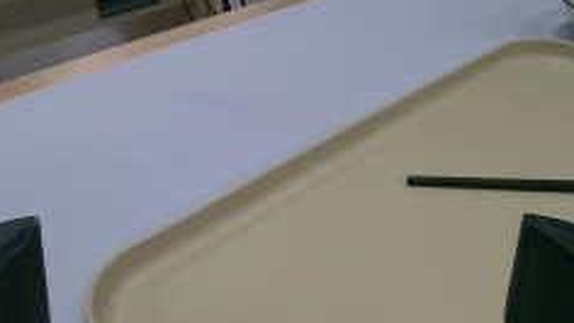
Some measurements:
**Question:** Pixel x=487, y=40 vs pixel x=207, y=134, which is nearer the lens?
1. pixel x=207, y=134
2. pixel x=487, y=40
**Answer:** 1.

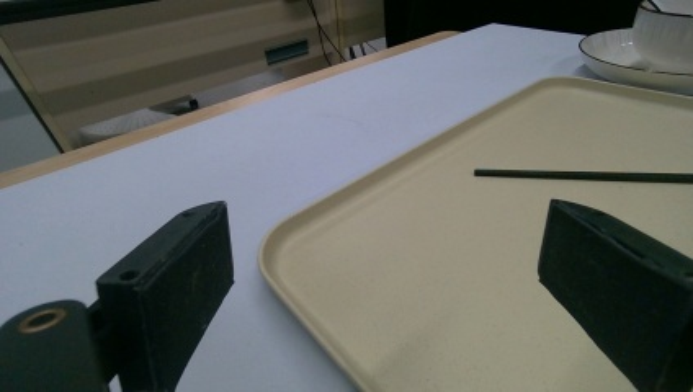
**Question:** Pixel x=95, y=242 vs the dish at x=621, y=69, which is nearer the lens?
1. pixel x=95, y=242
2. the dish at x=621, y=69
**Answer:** 1.

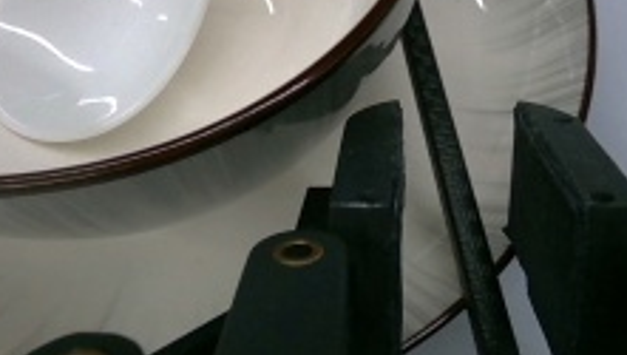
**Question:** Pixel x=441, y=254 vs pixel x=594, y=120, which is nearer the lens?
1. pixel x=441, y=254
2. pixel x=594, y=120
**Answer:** 1.

